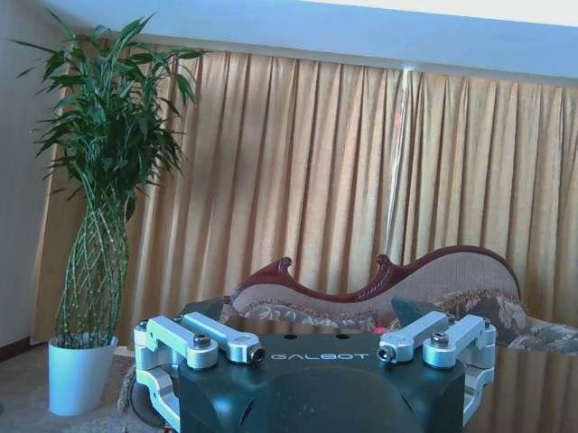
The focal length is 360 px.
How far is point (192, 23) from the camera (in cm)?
220.8
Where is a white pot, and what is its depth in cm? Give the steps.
Position in the image: (77, 370)
Edges: (83, 349), (83, 412)
Size in pixels = 412 - 349 = 63 px
True size ≈ 33.7 cm
Distance = focal length × true size / size in pixels = 360 × 33.7 / 63 = 192.6 cm
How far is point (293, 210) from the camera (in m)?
2.611
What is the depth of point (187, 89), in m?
2.213
